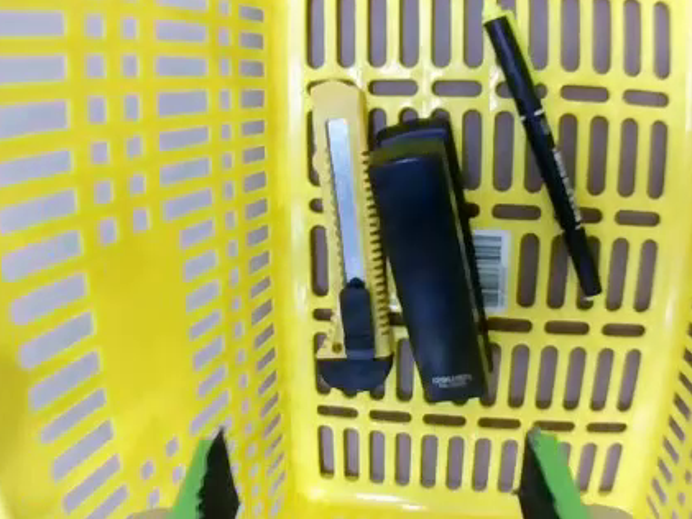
### Estimate depth: point (454, 38).
about 247 mm

### what is distance of the stapler at (426, 265) to the camera
about 241 mm

### In terms of distance from the camera, does the basket at (92, 207) exceed the pen at (543, 158)? Yes or no?
no

### Depth reading at the utility knife at (346, 247)?
about 276 mm

### What is the distance between the stapler at (426, 265) and the basket at (92, 207), measured point to point?
about 130 mm

### Of point (367, 363) and point (571, 74), which has the smaller depth?
point (571, 74)

### Camera distance of point (194, 212)?
about 226 mm

### checking depth order, point (68, 202) or point (484, 68) nearer the camera?
point (68, 202)

